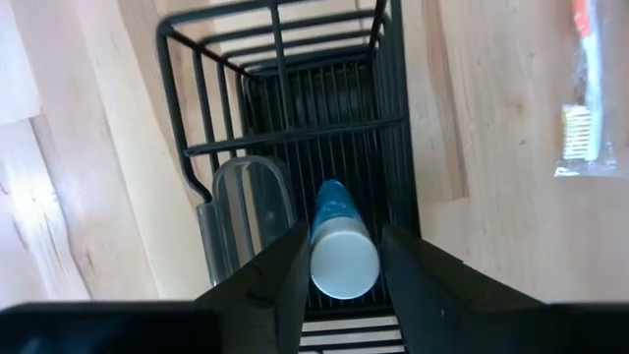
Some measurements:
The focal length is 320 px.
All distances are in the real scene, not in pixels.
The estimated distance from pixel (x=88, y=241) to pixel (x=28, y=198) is 6.1 cm.
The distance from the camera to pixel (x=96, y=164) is 24.6 cm.
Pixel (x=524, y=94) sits 22.5 cm from the camera.
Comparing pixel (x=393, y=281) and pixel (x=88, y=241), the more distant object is pixel (x=88, y=241).
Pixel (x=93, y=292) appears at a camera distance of 25.3 cm.
